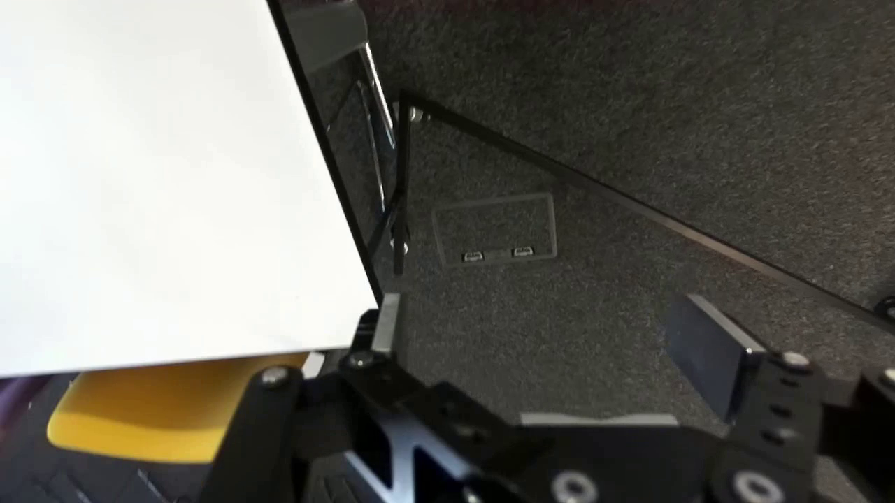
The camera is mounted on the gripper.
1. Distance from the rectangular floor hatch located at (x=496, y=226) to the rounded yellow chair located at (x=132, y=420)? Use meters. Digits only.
0.957
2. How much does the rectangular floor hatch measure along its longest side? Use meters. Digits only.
0.348
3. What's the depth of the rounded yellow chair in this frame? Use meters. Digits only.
0.863
